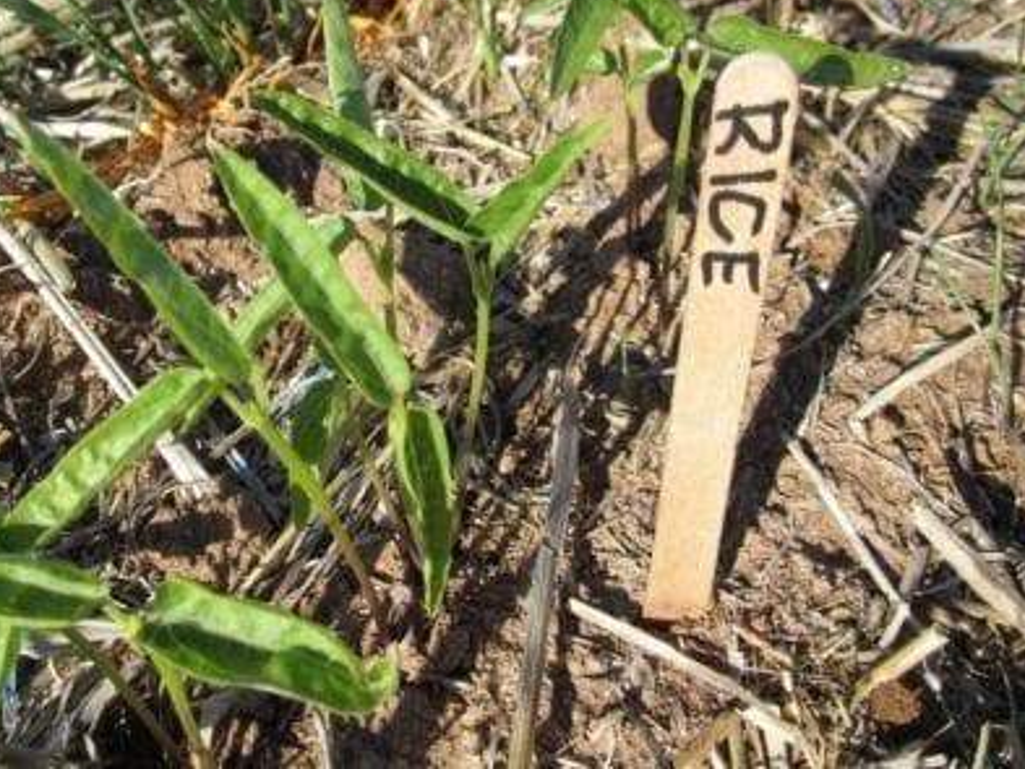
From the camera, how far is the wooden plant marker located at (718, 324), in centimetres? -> 31.9
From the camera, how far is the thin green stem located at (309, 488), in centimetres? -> 32.1
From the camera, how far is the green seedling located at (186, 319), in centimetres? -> 29.6
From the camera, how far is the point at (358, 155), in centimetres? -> 32.5
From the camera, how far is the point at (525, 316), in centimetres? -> 41.3
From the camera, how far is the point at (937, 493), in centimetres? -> 37.5
